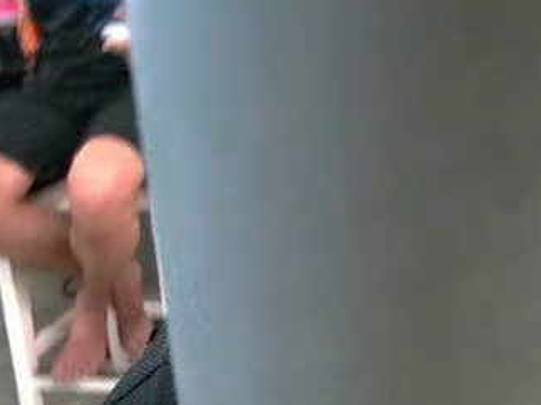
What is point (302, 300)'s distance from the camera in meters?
0.042

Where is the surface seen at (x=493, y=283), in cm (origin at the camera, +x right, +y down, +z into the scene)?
(1.3, 0.5, 3.9)

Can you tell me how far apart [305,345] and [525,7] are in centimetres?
2.4

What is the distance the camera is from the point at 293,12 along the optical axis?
0.119 ft

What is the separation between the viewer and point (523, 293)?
0.040 m

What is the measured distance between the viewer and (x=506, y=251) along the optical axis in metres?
0.037

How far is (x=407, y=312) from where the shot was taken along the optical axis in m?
0.038

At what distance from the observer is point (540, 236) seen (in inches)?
1.44

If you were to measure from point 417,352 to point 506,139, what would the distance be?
0.55 inches

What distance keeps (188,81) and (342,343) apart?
1.8 centimetres

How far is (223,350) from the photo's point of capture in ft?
0.158

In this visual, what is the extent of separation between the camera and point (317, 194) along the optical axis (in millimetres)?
41

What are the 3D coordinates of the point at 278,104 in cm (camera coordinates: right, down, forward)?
(0.1, -0.6, 4.0)

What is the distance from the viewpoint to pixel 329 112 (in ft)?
0.133

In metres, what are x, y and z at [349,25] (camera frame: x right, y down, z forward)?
(0.004, -0.010, 0.037)
